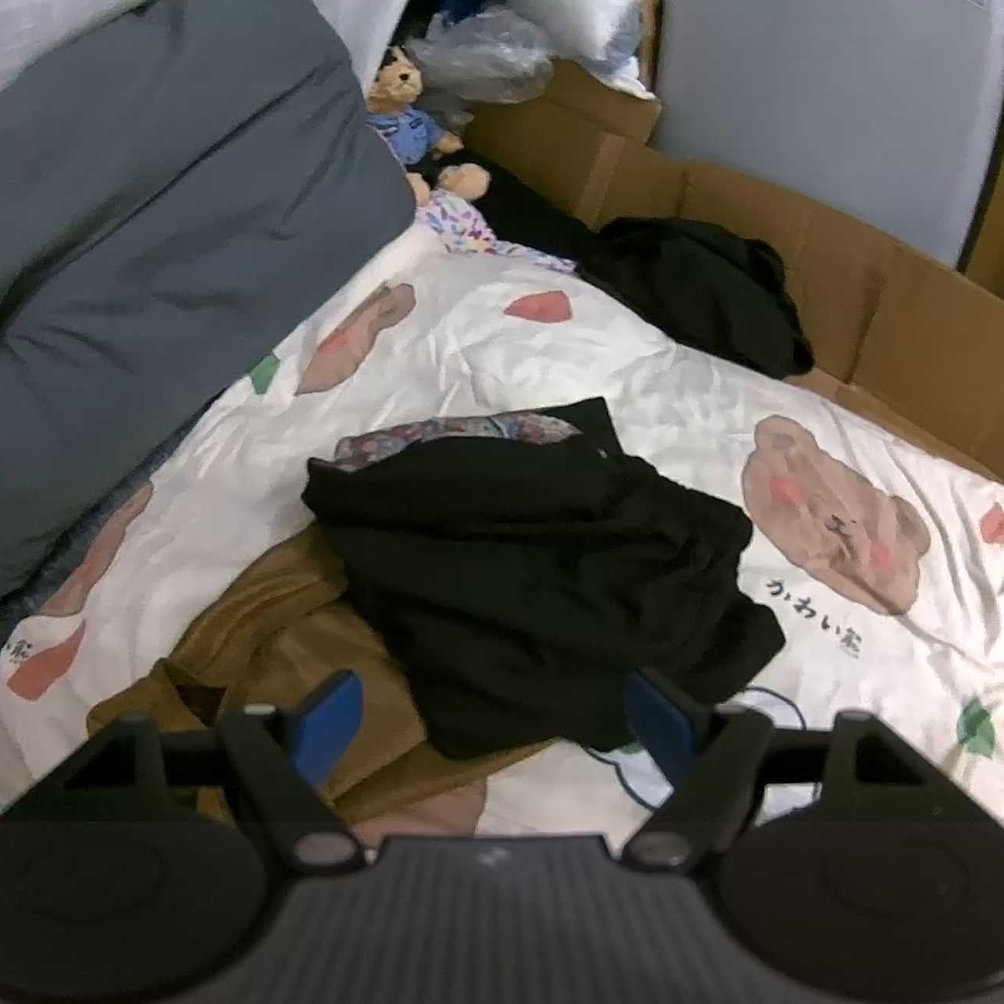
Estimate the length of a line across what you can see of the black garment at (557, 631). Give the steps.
Actual size ≈ 20.3 cm
Edges: (516, 442), (582, 743)
Size in the image = √((582 − 516)² + (743 − 442)²) = 308 px
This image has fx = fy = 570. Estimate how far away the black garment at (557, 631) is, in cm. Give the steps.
Distance = focal length × actual size / size in the image = 570 × 20.3 / 308 = 37.6 cm
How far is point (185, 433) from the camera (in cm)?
52.7
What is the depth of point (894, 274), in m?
0.516
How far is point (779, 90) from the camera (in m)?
0.481
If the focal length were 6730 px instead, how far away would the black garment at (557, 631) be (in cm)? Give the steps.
Distance = focal length × actual size / size in the image = 6730 × 20.3 / 308 = 443.6 cm
